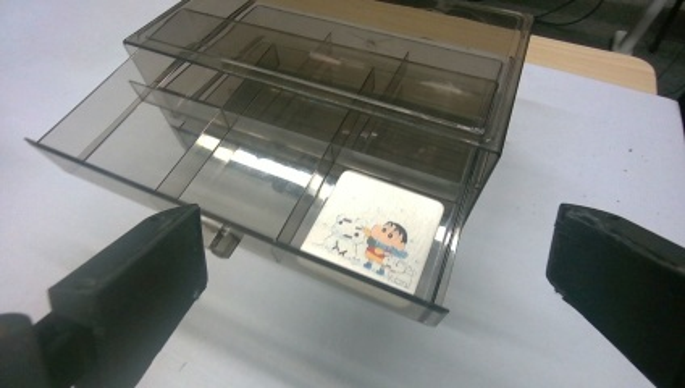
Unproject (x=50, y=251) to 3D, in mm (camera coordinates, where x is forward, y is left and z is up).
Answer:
(253, 211, -42)

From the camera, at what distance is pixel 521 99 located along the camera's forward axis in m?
0.332

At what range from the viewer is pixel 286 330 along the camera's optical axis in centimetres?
21.7

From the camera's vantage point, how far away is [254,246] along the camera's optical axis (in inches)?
6.57

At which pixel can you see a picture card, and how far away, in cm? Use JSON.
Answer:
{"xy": [375, 231], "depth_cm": 17.0}

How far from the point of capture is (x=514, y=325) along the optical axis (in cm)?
21.7

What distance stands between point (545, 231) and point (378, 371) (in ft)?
0.509

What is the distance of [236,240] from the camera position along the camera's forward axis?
0.164 metres

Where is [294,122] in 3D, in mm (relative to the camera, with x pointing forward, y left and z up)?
(202, 27, 41)

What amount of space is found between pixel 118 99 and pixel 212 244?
0.132m

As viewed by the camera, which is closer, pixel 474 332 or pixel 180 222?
pixel 180 222

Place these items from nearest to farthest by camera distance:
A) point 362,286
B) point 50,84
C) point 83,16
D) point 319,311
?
1. point 362,286
2. point 319,311
3. point 50,84
4. point 83,16

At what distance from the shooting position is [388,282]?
0.518 ft

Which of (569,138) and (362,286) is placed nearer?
(362,286)

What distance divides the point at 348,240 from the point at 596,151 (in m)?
0.254

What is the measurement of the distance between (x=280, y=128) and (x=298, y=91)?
24 millimetres

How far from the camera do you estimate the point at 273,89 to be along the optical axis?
0.668 feet

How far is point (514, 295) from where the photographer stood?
22.8cm
